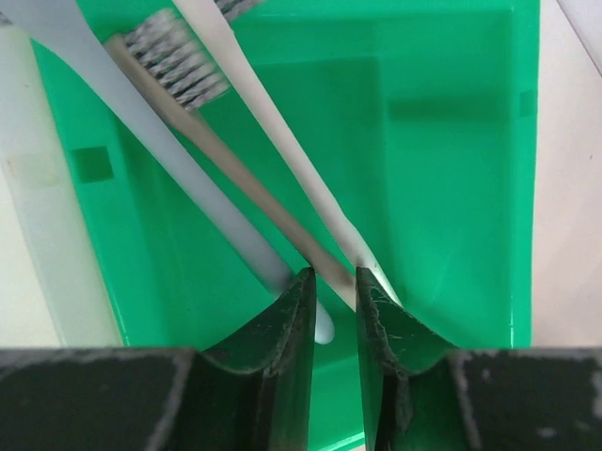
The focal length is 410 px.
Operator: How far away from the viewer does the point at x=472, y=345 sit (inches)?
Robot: 5.9 in
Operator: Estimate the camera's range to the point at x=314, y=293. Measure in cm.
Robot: 12.2 cm
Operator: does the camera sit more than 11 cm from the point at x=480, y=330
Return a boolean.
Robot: True
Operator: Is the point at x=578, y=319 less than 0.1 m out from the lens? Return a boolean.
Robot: False
